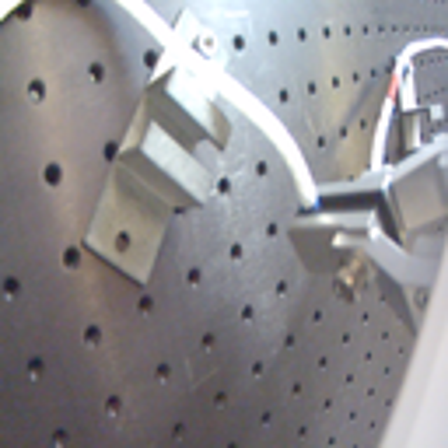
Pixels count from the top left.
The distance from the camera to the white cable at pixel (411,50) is 28 centimetres.
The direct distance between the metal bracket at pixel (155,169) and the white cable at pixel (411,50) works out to 26 centimetres.
